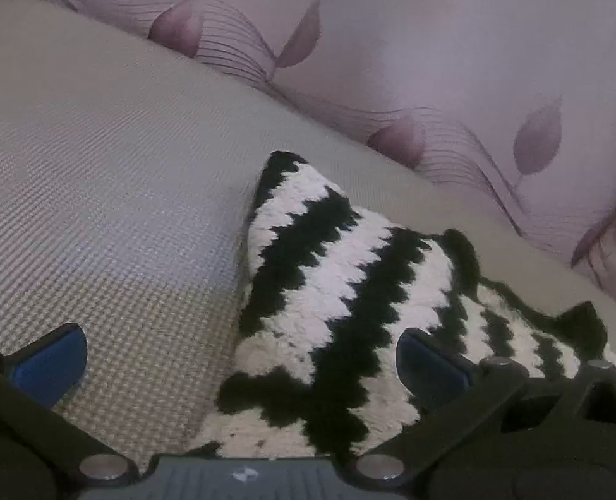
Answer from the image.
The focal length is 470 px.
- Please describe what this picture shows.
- A black and white striped knitted item lies on a grey-beige woven surface in front of a gripper, with a pale pinkish backdrop patterned with leaves and wavy lines behind it.
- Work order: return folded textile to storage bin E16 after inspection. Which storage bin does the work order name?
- Bin E16
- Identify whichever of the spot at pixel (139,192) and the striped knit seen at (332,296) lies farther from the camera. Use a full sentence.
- Of the spot at pixel (139,192) and the striped knit seen at (332,296), the one sitting further away is the spot at pixel (139,192).
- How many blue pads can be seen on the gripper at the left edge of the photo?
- There is one blue pad at the left edge.
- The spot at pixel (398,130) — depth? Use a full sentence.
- In camera coordinates, the spot at pixel (398,130) has a depth of 17.2 inches.
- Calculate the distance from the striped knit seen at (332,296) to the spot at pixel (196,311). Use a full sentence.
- The Euclidean distance from the striped knit seen at (332,296) to the spot at pixel (196,311) measures 2.1 inches.
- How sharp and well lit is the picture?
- Dim and slightly soft
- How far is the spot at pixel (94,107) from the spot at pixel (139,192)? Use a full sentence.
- distance from the spot at pixel (94,107) to the spot at pixel (139,192) is roughly 3.8 inches
